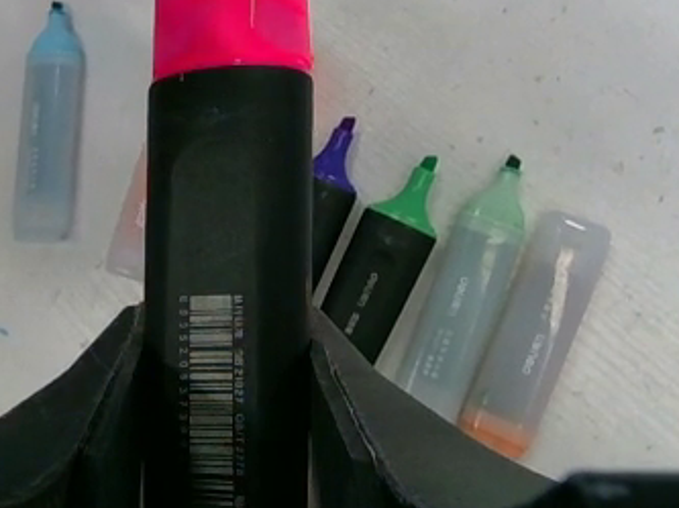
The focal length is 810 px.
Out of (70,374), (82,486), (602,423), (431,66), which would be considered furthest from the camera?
(431,66)

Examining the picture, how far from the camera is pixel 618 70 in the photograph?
0.979 ft

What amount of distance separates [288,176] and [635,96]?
0.704 feet

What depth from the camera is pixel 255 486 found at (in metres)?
0.114

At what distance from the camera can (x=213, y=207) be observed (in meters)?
0.116

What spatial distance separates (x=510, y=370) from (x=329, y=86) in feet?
0.405

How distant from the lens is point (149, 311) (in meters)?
0.118

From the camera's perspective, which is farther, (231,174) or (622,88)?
(622,88)

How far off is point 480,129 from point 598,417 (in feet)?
0.352

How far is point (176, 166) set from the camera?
0.118 m

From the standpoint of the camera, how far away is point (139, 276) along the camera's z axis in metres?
0.302

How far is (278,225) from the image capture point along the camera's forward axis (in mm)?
117

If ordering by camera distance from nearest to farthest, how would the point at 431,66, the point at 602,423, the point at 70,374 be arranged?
1. the point at 70,374
2. the point at 602,423
3. the point at 431,66

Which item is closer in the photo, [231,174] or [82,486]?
[82,486]

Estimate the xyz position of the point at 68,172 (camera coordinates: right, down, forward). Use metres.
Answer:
(-0.111, -0.033, 0.315)

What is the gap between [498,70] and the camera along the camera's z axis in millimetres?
303

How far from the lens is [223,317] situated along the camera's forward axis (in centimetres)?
11.5

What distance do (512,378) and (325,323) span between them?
0.161 meters

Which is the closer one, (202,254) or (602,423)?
(202,254)

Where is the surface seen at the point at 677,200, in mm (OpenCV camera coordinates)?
(115, -19, 291)

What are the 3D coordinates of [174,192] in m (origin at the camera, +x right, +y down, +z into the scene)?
(-0.025, -0.009, 0.117)

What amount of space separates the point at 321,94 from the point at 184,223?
203 mm

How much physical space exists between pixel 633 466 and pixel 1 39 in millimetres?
297
